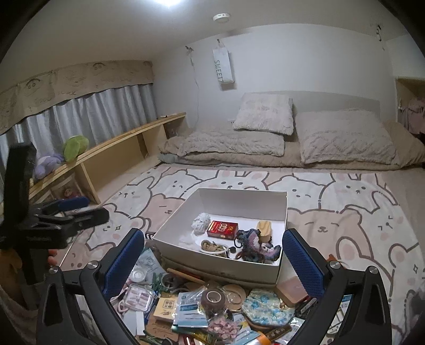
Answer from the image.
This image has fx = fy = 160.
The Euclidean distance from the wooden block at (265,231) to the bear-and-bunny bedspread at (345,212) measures 13.0 inches.
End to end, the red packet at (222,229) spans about 3.5 inches.
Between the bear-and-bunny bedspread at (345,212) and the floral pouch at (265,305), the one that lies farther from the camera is the bear-and-bunny bedspread.
